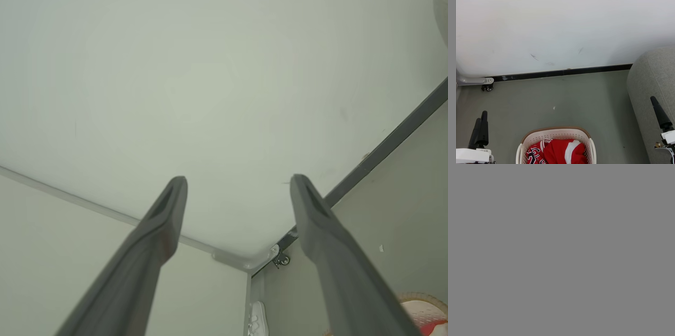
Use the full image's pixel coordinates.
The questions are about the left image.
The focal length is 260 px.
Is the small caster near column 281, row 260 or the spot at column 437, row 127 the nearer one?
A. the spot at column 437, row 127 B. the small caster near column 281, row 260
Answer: A. the spot at column 437, row 127
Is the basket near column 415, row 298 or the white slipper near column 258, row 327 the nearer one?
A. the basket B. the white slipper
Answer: A. the basket
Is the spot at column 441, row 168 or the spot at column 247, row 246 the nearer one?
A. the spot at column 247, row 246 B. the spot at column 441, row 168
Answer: B. the spot at column 441, row 168
